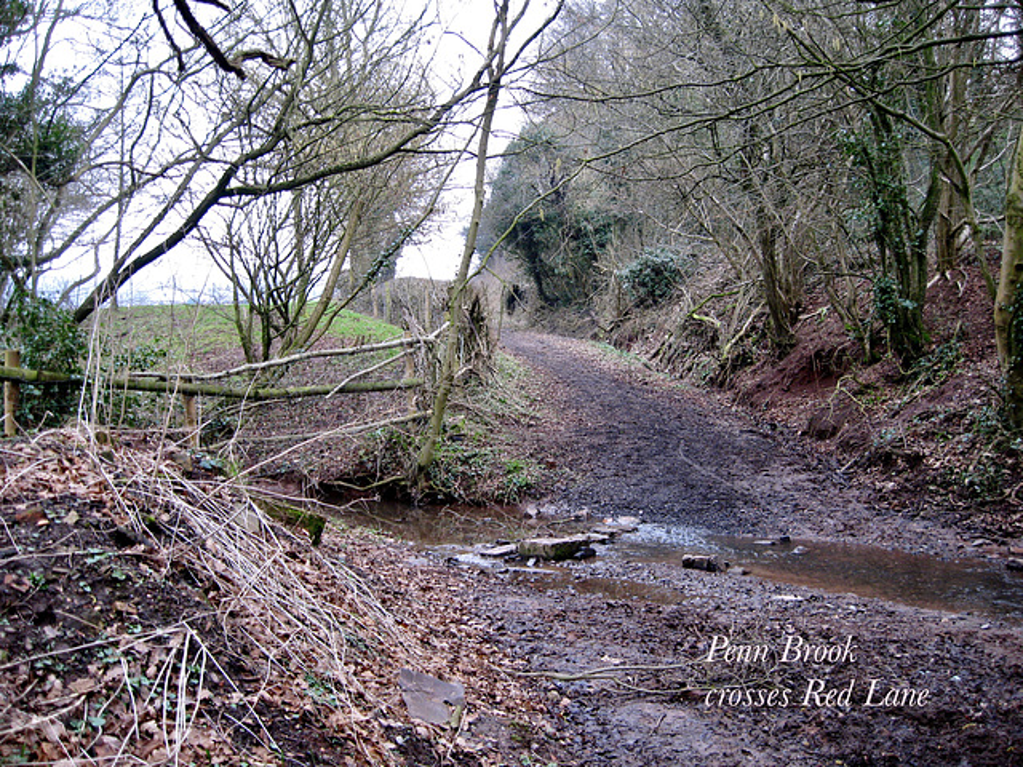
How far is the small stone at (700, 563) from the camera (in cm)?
627.7
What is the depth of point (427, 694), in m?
3.19
